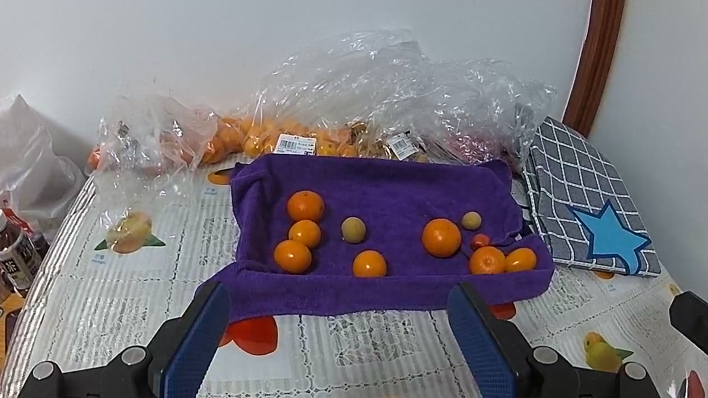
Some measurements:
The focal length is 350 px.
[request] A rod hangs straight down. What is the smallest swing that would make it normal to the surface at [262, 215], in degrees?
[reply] 57°.
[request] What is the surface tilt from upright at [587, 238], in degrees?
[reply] 89°.
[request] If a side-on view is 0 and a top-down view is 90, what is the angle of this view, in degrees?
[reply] 36°.
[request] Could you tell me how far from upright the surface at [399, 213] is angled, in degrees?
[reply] 89°.
